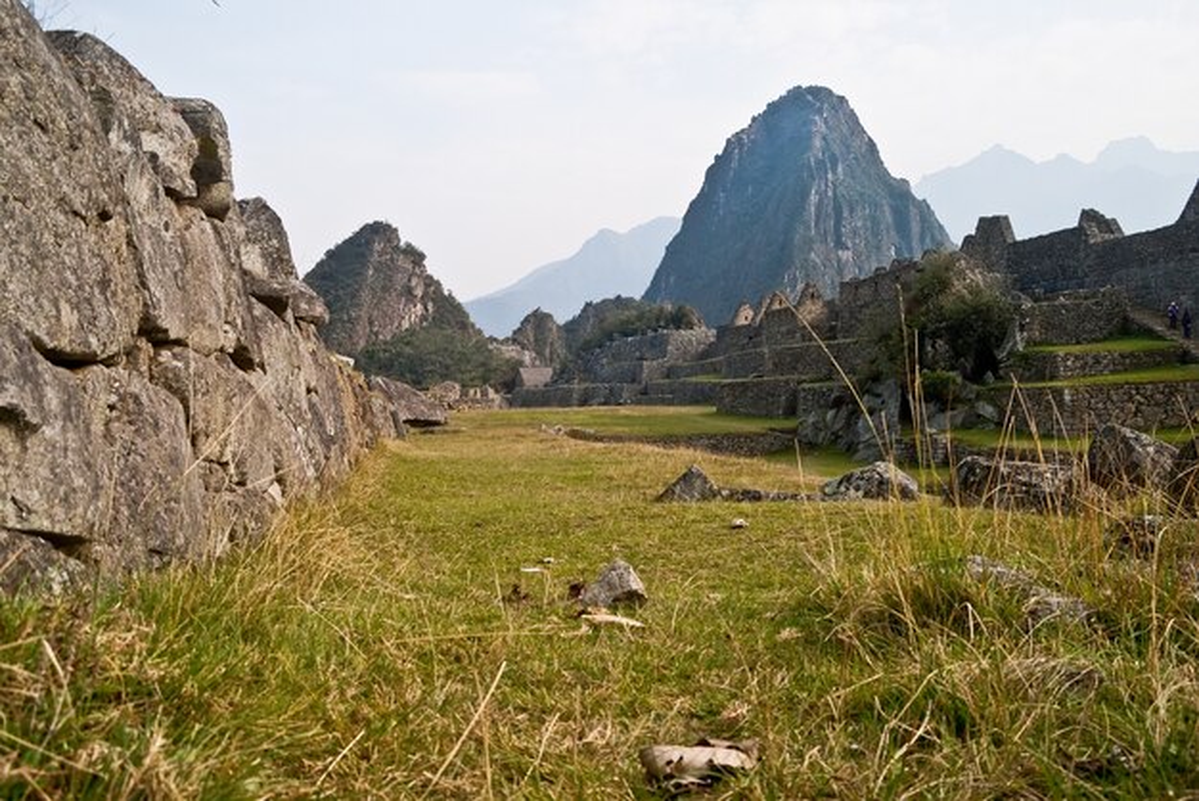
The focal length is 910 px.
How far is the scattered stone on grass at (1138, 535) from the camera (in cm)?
501.2
